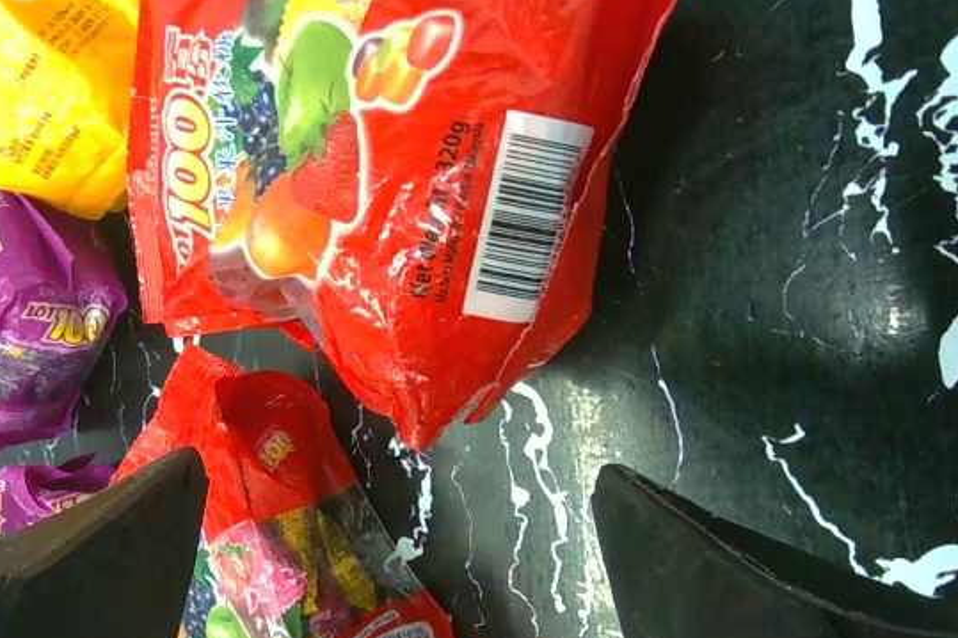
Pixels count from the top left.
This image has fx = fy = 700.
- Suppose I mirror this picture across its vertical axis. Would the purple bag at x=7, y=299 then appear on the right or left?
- right
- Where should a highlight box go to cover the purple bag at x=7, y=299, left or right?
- left
